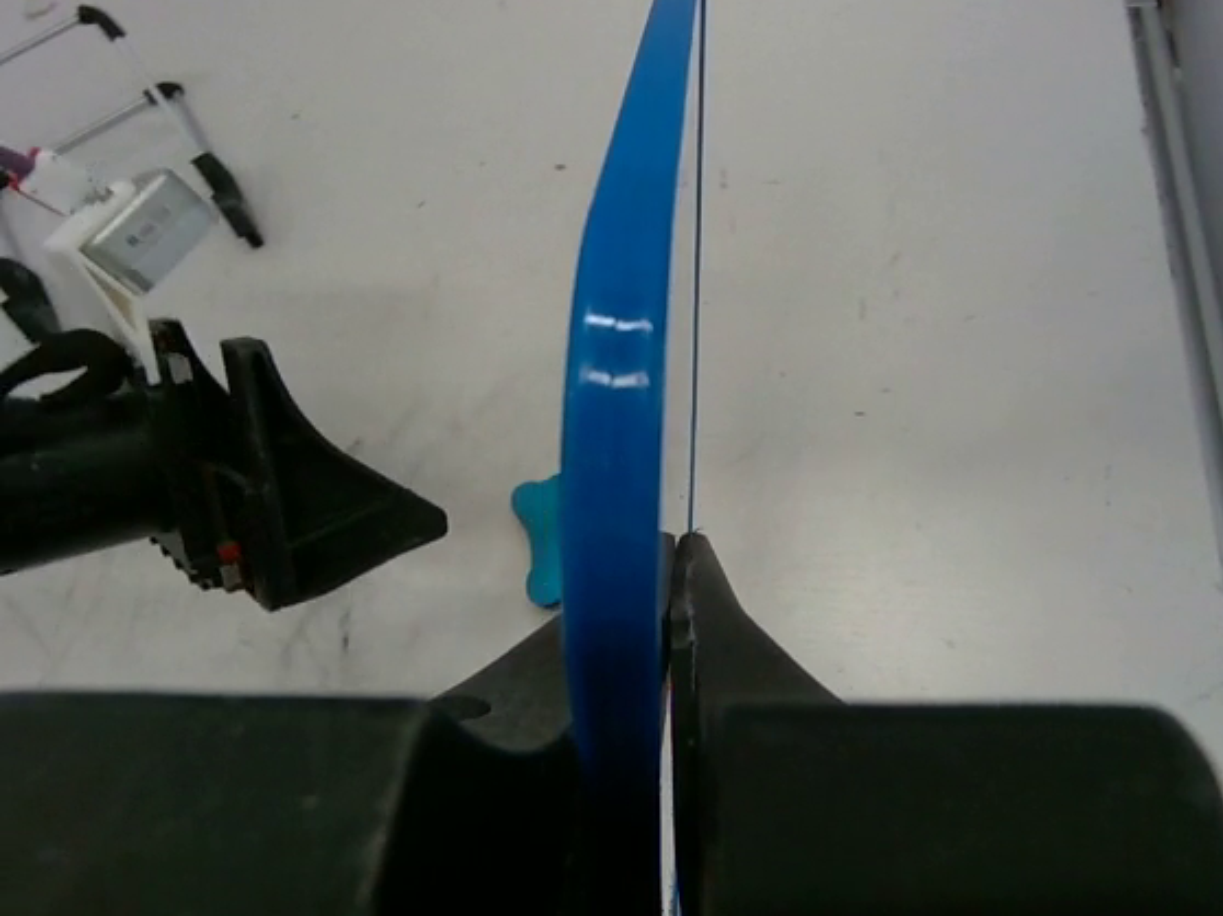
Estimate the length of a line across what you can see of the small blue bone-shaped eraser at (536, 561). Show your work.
Physical size ≈ 6.9 cm
Edges: (534, 483), (538, 606)
Size in pixels = √((538 - 534)² + (606 - 483)²) = 123 px
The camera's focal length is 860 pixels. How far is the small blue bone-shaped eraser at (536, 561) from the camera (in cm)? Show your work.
Distance = focal length · physical size / size in pixels = 860 · 6.9 / 123 = 48.2 cm
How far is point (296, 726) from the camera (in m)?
0.034
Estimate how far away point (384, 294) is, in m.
0.562
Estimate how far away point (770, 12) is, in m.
0.619
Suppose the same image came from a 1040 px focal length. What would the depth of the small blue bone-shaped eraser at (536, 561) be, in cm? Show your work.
Distance = focal length · physical size / size in pixels = 1040 · 6.9 / 123 = 58.3 cm
